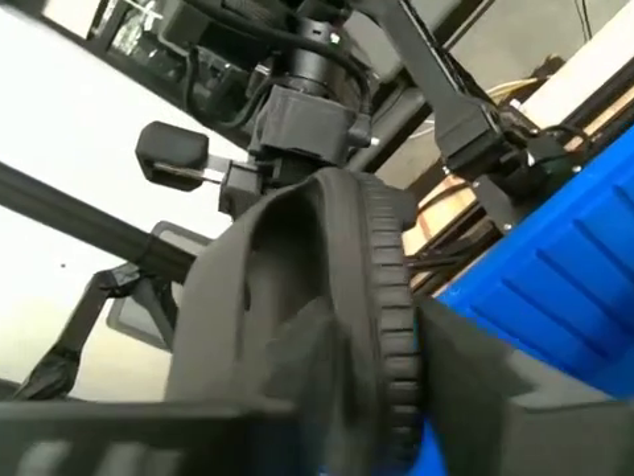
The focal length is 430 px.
Q: How long would a straight line from point (x=288, y=48) to point (x=151, y=337) be, in mm? Just the number.
A: 1517
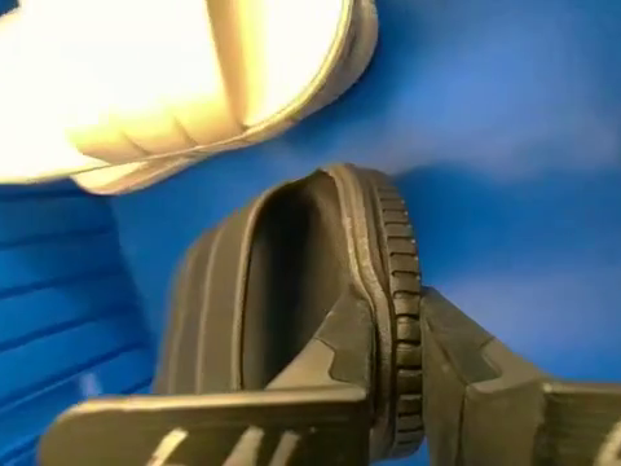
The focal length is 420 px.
Q: How long would a straight line from point (x=560, y=157) to point (x=113, y=250) be, in mm? Just the number.
A: 307
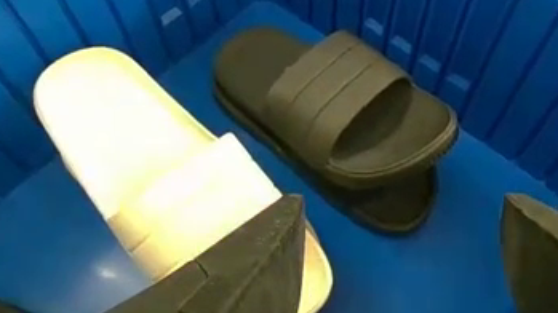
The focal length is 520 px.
Q: How long would a straight line from point (x=213, y=160) to point (x=344, y=47) be, in mm? Just the number.
A: 120
